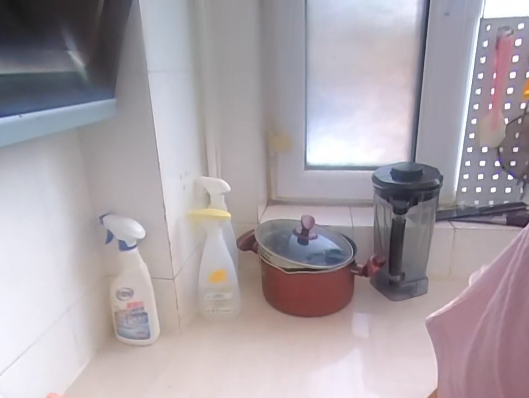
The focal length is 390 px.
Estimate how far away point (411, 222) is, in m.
0.83
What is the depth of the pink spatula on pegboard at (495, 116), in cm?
93.3
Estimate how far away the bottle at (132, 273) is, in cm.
79.6
